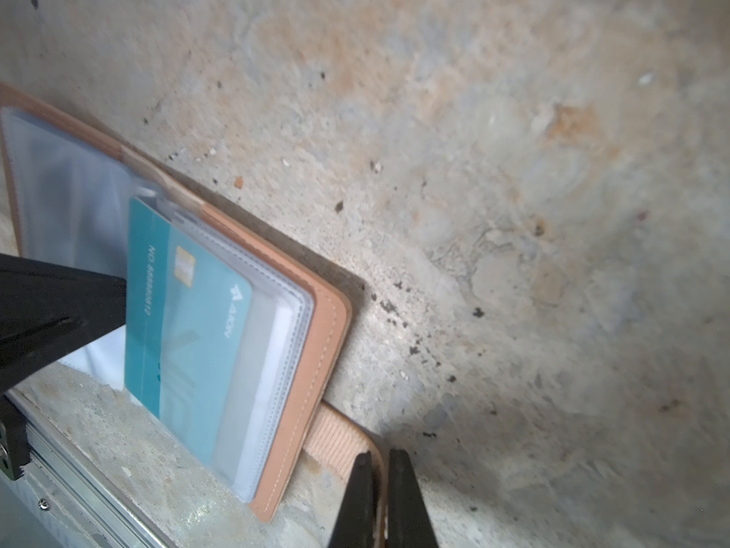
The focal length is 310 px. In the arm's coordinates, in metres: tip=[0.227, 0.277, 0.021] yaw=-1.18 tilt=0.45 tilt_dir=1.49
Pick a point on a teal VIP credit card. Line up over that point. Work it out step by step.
Teal VIP credit card: pixel (186, 323)
Going straight down, the gripper lands at: (388, 453)
Error right in the picture ≈ -0.077 m
Error up in the picture ≈ 0.035 m
Picture right, in the arm's axes = (cos(yaw), sin(yaw)) = (cos(-1.18), sin(-1.18)) = (0.381, -0.925)
Picture up, in the arm's axes = (-sin(yaw), cos(yaw)) = (0.925, 0.381)
Move = error right × picture right + error up × picture up = -0.077 × (0.381, -0.925) + 0.035 × (0.925, 0.381) = (0.003, 0.085) m
Goal = tip + move = (0.227, 0.277) + (0.003, 0.085) = (0.230, 0.362) m
Length of the move = √(0.003² + 0.085²) = 0.085 m
Lined up before moving (within 0.02 m)? 0.085 ≥ 0.02, so no
